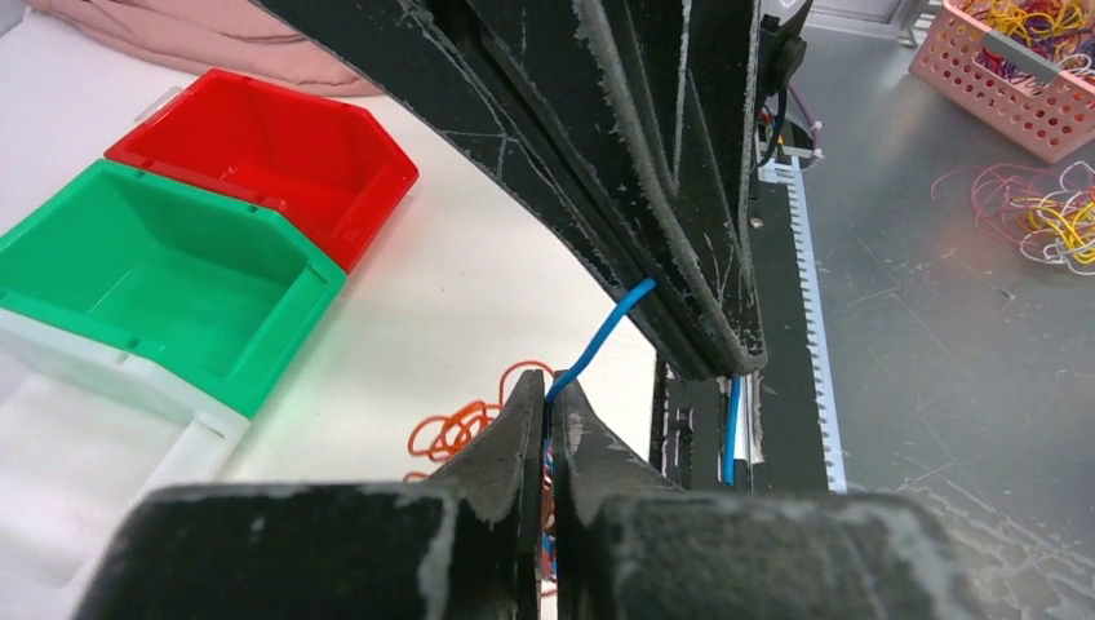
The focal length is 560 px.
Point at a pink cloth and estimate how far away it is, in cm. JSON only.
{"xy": [191, 35], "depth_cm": 57.2}
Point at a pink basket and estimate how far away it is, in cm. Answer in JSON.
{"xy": [1043, 116], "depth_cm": 57.9}
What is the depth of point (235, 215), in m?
0.371
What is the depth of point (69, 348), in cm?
30.7
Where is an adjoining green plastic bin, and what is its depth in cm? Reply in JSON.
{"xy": [154, 265], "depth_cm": 42.9}
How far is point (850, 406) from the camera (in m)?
0.412
